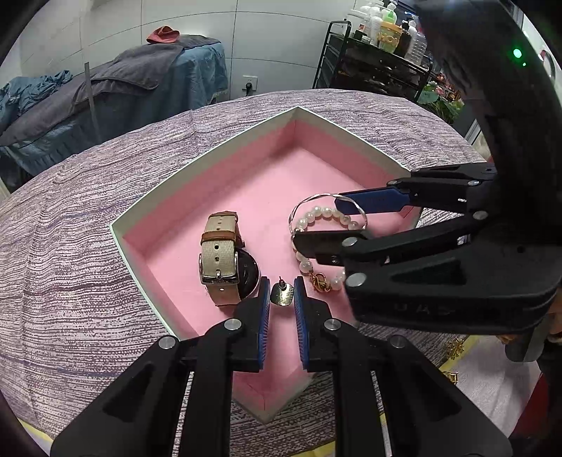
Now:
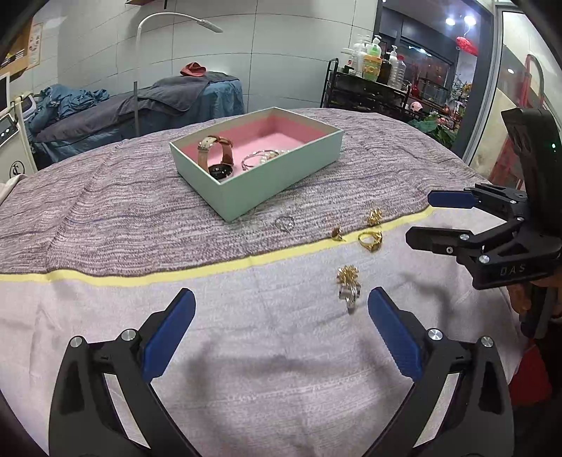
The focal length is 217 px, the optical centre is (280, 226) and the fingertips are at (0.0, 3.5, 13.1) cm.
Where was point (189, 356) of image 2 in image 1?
out of view
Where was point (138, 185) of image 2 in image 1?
[88, 294]
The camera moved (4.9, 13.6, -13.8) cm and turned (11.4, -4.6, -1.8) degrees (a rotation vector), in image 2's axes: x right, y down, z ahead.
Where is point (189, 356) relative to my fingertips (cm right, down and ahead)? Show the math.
In image 1: out of view, so can't triangulate
Depth ≈ 11.4 cm
Right of the camera ≈ -6.0 cm
Down from the camera ≈ 8.5 cm
Offset = (right, down, depth) - fingertips = (-6.0, 8.5, 11.4) - (0.0, 3.5, 13.1) = (-6.0, 5.0, -1.7) cm
Between the fingers? no
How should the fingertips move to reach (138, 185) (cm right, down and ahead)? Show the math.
In image 1: (88, 294)
Lens distortion: too large to triangulate
Depth ≈ 25.8 cm
Right of the camera ≈ -20.3 cm
Down from the camera ≈ -6.0 cm
Offset = (right, down, depth) - fingertips = (-20.3, -6.0, 25.8) - (0.0, 3.5, 13.1) = (-20.3, -9.5, 12.7) cm
Between the fingers? no
